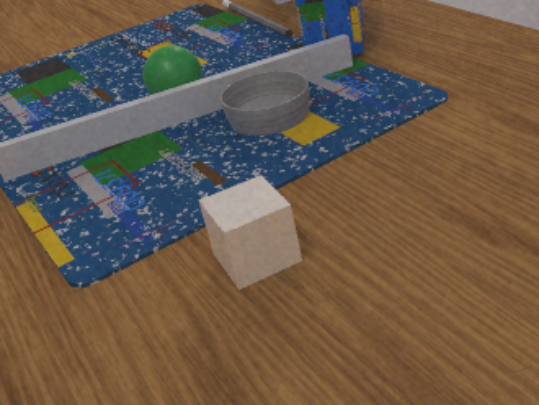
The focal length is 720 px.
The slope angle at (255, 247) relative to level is 90 deg.
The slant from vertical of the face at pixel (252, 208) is 90 deg.
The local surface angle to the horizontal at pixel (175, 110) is 90 deg.
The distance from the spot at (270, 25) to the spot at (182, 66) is 14.8 centimetres.
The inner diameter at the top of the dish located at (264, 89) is 5.7 centimetres.
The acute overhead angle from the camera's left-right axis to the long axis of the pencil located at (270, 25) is 62 deg.
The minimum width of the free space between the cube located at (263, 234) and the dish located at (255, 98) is 9.8 centimetres.
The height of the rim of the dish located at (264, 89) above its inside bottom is 1.7 centimetres.
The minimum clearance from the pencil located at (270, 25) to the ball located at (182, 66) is 10.4 centimetres.
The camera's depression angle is 33 deg.
